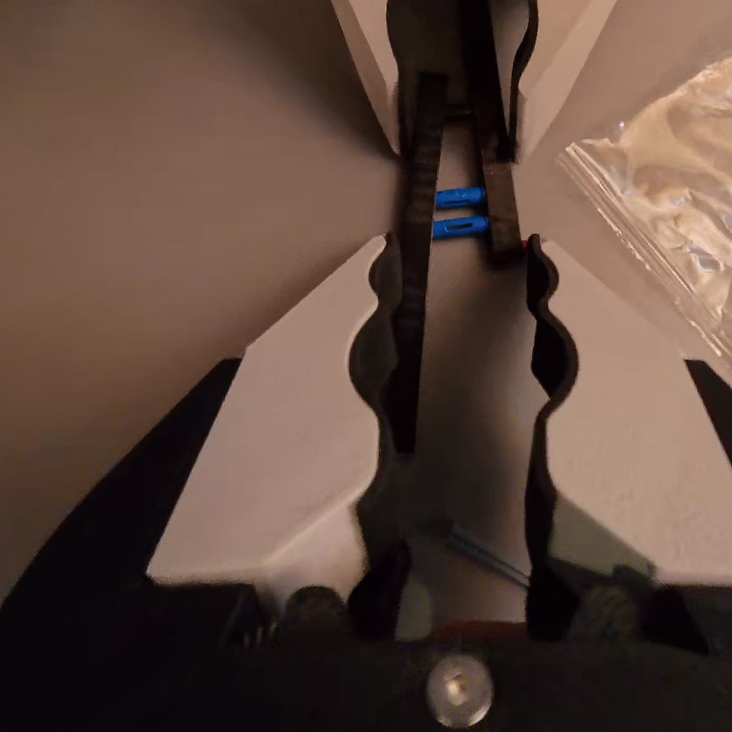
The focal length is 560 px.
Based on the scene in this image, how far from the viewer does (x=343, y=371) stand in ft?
0.303

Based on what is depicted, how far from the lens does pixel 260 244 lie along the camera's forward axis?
159 mm

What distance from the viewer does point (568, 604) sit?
0.144 meters

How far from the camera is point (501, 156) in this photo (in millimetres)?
145

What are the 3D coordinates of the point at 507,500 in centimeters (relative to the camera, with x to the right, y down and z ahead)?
(3.9, 3.5, 14.9)

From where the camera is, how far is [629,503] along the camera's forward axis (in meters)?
0.068

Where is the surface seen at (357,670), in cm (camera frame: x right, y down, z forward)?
(0.0, 2.7, 5.5)

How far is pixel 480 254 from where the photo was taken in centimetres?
15.0

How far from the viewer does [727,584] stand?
0.059 m

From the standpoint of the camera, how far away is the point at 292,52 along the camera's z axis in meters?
0.157

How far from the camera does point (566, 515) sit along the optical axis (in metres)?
0.069

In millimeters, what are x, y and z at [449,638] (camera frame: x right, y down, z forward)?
(24, 68, 151)
